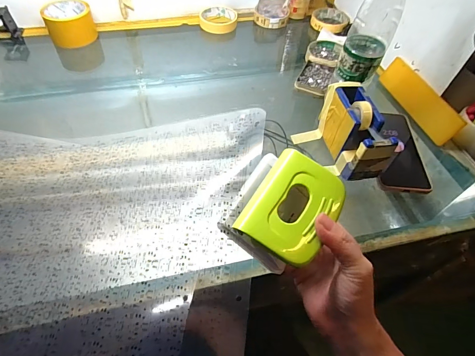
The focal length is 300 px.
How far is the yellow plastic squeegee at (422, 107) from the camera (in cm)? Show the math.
Edge pixels: (386, 68), (454, 136)
Real size ~ 16.9 cm
Size in pixels = sqrt((454 - 386)**2 + (136 - 68)**2) = 96 px
Depth = focal length * real size / size in pixels = 300 * 16.9 / 96 = 52.8 cm
